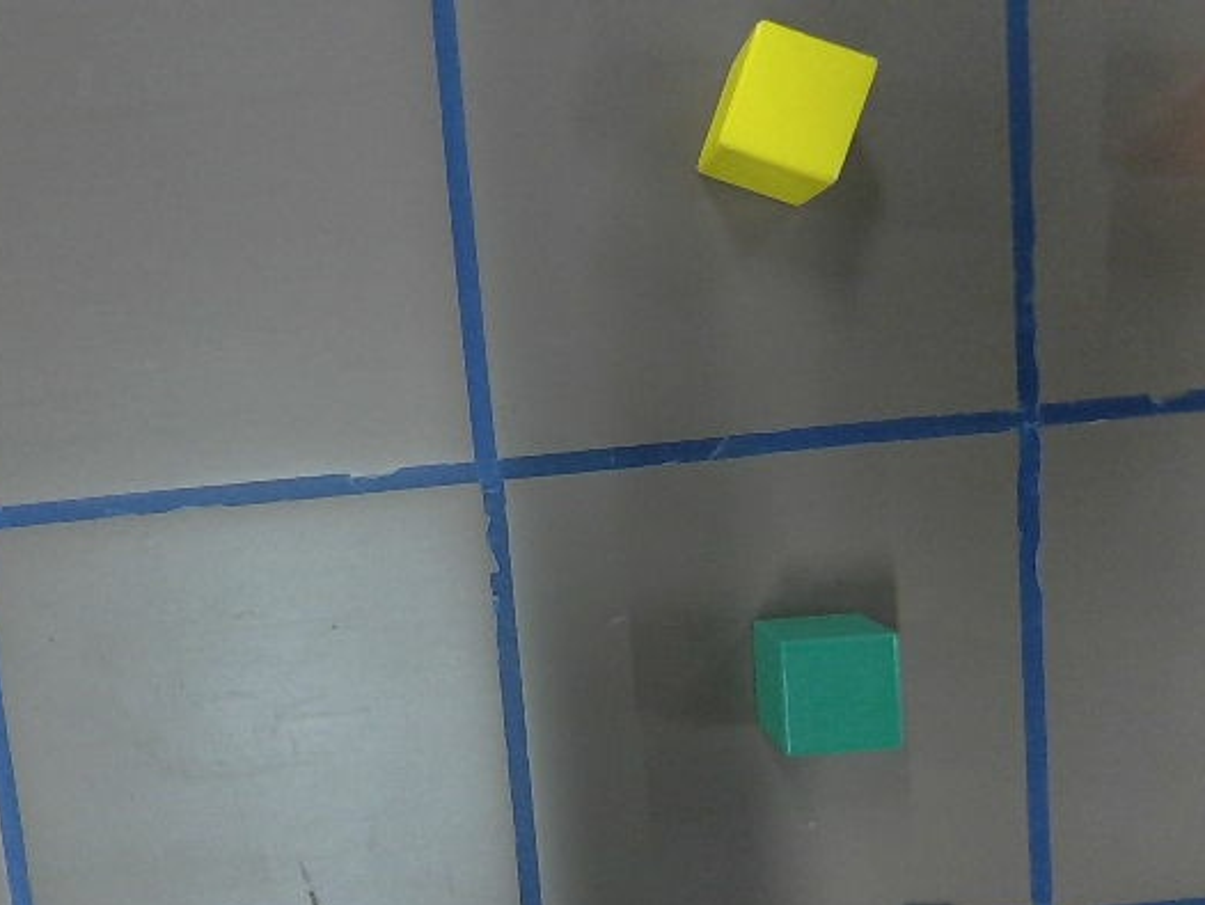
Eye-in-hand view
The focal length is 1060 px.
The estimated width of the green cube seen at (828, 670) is 6 cm.
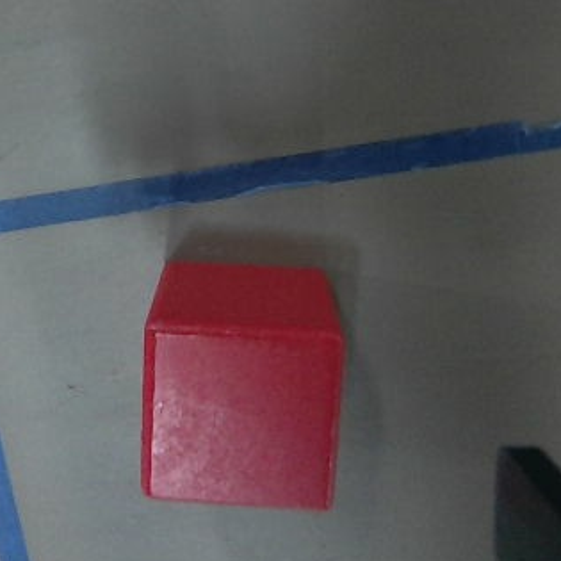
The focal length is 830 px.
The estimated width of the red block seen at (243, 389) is 5 cm.
